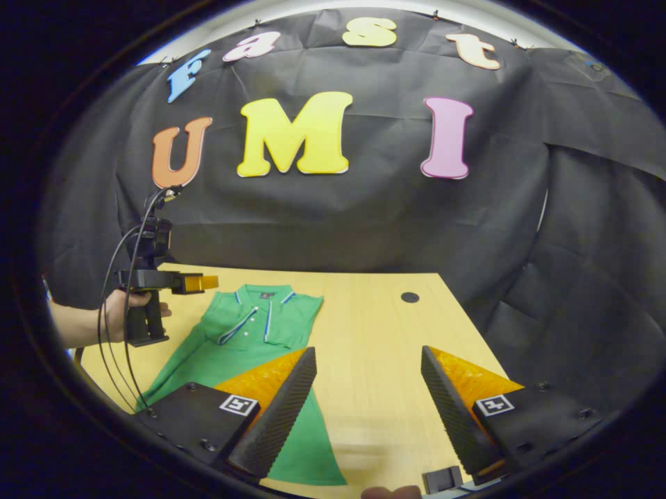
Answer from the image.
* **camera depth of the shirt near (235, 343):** 41.7 centimetres
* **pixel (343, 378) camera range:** 34.2 centimetres
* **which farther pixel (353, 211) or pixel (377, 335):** pixel (353, 211)
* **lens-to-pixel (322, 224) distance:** 67.6 centimetres
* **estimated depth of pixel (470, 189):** 56.9 centimetres
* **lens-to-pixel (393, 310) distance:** 54.1 centimetres
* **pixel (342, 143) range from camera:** 57.7 centimetres
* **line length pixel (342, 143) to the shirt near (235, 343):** 64.5 centimetres
